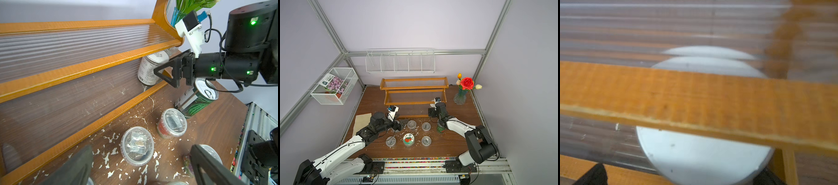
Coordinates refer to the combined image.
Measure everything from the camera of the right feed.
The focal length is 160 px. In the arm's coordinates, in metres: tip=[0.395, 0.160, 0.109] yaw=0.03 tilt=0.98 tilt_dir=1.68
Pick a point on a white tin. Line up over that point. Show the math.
White tin: pixel (701, 159)
Going straight down, the gripper lands at: (678, 173)
Gap right in the image ≈ 0.014 m
Gap up in the image ≈ 0.006 m
Image right, in the arm's axes = (cos(yaw), sin(yaw)) = (cos(0.03), sin(0.03)) = (1.000, 0.030)
Image up, in the arm's axes = (-sin(yaw), cos(yaw)) = (-0.030, 1.000)
Move = gap right × image right + gap up × image up = 0.014 × (1.000, 0.030) + 0.006 × (-0.030, 1.000) = (0.014, 0.006) m
Goal = tip + move = (0.395, 0.160) + (0.014, 0.006) = (0.409, 0.166) m
Distance to move = √(0.014² + 0.006²) = 0.015 m
Lined up already (within 0.02 m)? 0.015 < 0.02, so yes
